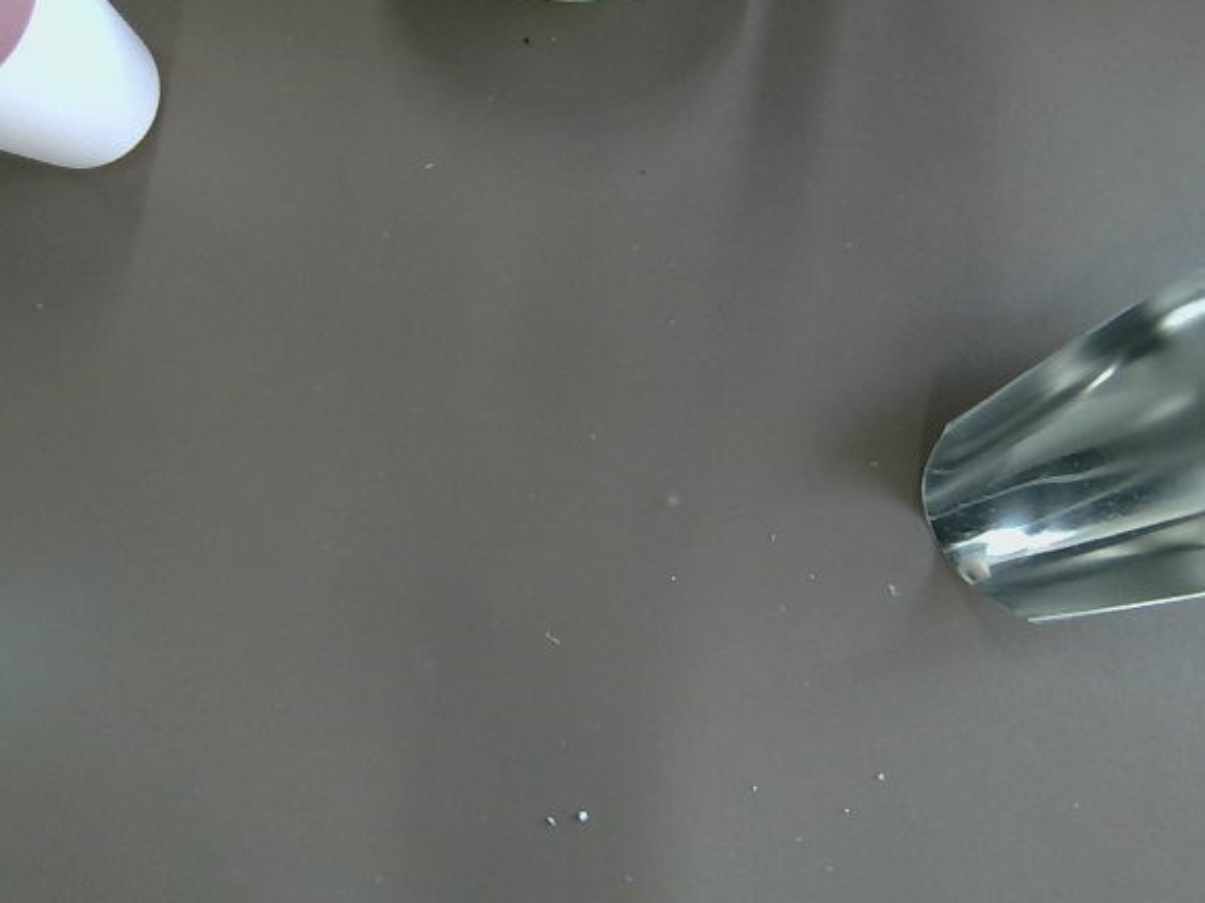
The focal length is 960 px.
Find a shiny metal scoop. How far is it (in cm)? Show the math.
Location: (1133, 475)
Edges: (1107, 326), (1152, 601)
Apparent span = √((1152 - 1107)² + (601 - 326)²) = 279 px
Real span ≈ 9.0 cm
Depth = focal length × real span / apparent span = 960 × 9.0 / 279 = 31.0 cm
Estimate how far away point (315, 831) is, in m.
0.335
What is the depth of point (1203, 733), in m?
0.324
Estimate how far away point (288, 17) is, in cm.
35.9
